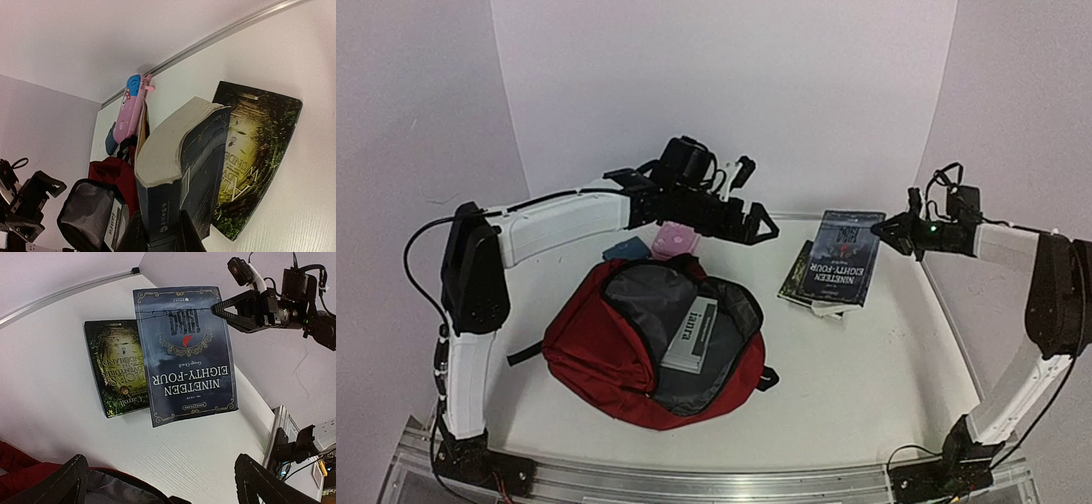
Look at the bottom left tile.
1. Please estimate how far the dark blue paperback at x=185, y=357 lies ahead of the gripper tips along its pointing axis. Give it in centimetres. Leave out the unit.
18.9
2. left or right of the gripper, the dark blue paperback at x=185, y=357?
right
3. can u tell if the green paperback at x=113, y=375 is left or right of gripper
left
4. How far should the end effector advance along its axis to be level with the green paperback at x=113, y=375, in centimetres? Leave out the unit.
24.0
